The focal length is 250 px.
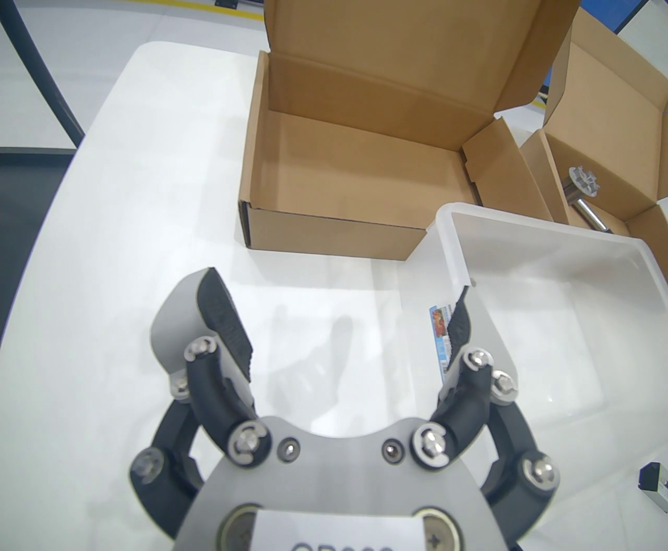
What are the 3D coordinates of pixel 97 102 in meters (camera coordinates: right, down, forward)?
(-1.082, -0.816, 1.066)

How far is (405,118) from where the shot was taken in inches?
12.76

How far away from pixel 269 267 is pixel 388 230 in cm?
11.1

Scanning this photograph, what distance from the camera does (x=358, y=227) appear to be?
0.21 metres

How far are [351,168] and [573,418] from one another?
1.242 feet

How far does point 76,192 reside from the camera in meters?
0.21

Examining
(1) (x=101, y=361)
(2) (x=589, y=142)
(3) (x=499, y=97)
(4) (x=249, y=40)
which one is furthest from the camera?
(4) (x=249, y=40)

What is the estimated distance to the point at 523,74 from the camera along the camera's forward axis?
11.00 inches

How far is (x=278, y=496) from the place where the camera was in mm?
52

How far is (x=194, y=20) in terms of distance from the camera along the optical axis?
4.558 feet

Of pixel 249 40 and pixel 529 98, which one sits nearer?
pixel 529 98

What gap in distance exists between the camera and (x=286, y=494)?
0.05 meters

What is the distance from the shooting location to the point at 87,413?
0.16 meters

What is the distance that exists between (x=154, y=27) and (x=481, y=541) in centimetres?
223.6

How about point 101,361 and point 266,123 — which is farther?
point 266,123

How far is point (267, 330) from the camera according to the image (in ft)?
0.68

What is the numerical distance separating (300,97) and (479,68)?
22.1cm

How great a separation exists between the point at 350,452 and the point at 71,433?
207mm

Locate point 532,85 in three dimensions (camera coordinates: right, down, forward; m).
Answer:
(0.245, -0.231, 0.276)

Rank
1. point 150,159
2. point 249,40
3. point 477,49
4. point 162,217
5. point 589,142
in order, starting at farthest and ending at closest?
point 249,40 → point 589,142 → point 477,49 → point 150,159 → point 162,217

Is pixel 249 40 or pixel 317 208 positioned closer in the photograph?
pixel 317 208

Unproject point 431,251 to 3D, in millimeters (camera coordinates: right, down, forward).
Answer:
(82, -21, 201)

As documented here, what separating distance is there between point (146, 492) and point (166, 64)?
445 millimetres
